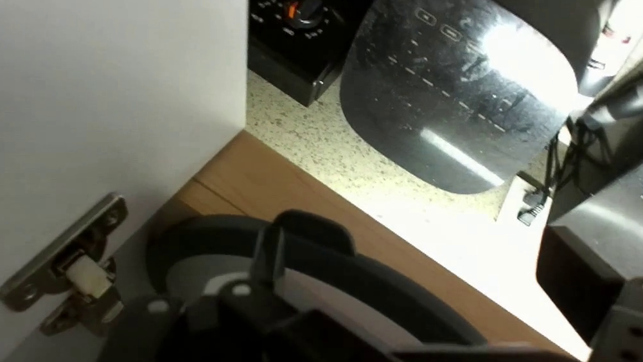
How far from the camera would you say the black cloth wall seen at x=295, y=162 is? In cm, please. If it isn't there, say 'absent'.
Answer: absent
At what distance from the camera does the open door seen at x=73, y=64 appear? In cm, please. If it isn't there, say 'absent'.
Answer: 15.5 centimetres
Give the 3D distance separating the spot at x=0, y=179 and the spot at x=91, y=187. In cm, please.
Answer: 4.5 centimetres
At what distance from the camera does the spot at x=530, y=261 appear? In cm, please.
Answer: 69.3 centimetres
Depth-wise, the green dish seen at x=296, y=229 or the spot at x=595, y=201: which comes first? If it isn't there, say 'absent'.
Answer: absent
